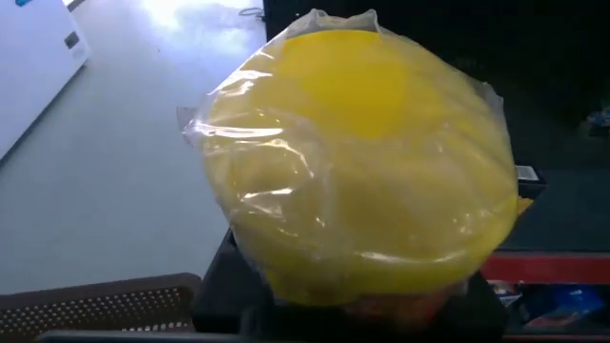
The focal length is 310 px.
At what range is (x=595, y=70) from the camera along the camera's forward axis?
0.500 metres

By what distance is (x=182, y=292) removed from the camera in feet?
1.409

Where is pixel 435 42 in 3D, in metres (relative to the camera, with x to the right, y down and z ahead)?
(0.210, -0.215, 0.508)

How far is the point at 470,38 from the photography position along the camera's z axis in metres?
0.502

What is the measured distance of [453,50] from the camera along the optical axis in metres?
0.517

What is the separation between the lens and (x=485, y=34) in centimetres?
49.8

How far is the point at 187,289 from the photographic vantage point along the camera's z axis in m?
0.427

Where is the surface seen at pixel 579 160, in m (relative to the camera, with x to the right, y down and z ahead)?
(0.460, -0.023, 0.524)

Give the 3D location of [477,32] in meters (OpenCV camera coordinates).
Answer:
(0.271, -0.225, 0.495)

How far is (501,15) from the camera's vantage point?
47.6 centimetres

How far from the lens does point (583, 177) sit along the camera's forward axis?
509 millimetres

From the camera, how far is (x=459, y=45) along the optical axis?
1.674 feet
